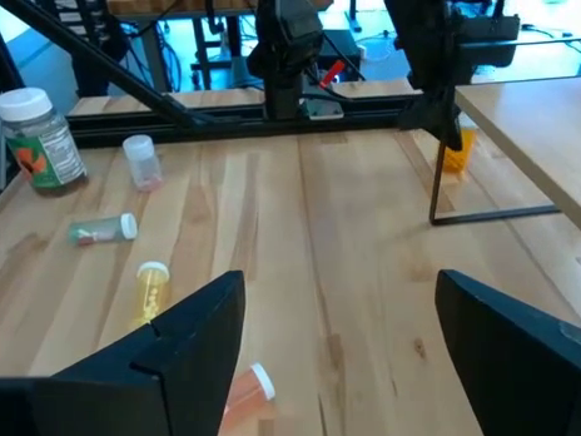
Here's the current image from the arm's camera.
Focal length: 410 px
I need the length of the bottle at pixel (40, 142). [cm] Return JSON. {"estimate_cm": 12.2}
I'd like the distance from the camera to the yellow vial at pixel (154, 273). [cm] Return JSON. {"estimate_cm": 35.5}
Can you tell how far the white cap at pixel (23, 104) is from the camera, in cm? Return JSON. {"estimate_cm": 42.3}
